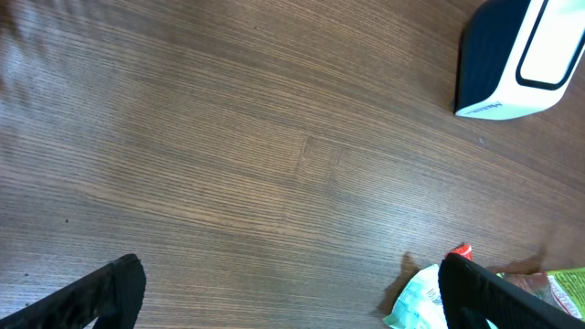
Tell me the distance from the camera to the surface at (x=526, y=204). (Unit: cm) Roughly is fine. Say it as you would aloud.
Thirty-eight centimetres

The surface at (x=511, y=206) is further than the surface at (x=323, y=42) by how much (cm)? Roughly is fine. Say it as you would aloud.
Nine centimetres

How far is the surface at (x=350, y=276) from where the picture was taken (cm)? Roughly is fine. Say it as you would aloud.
Thirty centimetres

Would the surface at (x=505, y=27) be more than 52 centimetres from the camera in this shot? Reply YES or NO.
NO

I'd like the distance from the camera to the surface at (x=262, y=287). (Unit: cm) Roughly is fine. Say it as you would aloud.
Twenty-seven centimetres

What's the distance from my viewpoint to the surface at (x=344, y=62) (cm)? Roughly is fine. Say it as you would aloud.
Twenty-nine centimetres

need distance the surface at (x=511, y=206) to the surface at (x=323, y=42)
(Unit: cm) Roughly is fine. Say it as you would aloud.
Thirty-one centimetres

